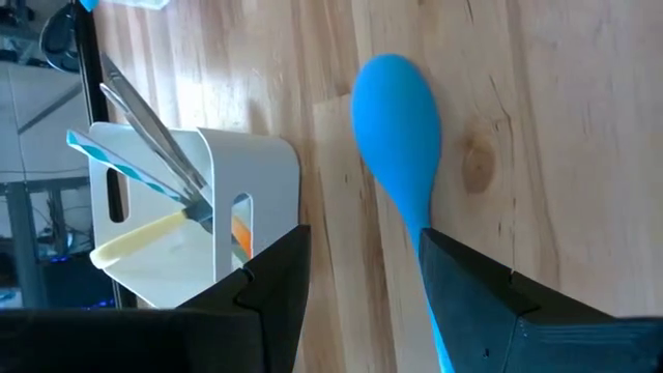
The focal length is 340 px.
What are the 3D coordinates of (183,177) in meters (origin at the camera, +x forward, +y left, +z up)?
(0.277, 0.124, 0.010)

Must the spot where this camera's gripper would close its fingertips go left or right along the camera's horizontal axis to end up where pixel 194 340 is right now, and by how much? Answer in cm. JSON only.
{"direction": "left", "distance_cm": 2.6}

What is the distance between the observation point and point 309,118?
24.9 cm

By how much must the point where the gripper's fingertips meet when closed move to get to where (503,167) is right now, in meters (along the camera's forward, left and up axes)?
(0.064, -0.078, 0.031)

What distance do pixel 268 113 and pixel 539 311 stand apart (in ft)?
0.814

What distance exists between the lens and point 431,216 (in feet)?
0.657

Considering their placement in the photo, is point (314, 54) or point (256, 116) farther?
point (256, 116)

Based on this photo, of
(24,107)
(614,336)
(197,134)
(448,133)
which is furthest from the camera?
(24,107)

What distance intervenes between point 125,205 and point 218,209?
209 mm

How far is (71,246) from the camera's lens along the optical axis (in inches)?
101.70

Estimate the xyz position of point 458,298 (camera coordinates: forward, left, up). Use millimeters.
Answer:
(79, -29, -26)

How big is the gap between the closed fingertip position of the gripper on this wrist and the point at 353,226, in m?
0.126

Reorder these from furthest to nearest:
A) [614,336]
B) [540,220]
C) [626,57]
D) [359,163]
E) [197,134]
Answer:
[197,134] > [359,163] > [540,220] > [626,57] > [614,336]

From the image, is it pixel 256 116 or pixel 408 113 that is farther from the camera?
pixel 256 116

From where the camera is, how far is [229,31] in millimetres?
293

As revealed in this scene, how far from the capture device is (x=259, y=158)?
8.92 inches

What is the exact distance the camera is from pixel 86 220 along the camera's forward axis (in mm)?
2690

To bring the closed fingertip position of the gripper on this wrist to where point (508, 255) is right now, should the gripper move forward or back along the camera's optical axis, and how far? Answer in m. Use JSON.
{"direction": "forward", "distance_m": 0.068}

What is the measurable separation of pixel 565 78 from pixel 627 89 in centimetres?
2.4

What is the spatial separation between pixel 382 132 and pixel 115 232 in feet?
0.921

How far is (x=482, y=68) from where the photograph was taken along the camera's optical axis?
0.175 m

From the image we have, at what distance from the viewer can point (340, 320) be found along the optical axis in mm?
252

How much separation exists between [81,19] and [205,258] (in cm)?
39.8

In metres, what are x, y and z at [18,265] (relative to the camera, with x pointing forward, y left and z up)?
(2.226, 2.114, -0.512)

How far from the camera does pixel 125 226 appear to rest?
0.326 meters

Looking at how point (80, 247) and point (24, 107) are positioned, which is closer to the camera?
point (80, 247)

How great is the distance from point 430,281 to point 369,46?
0.166 metres
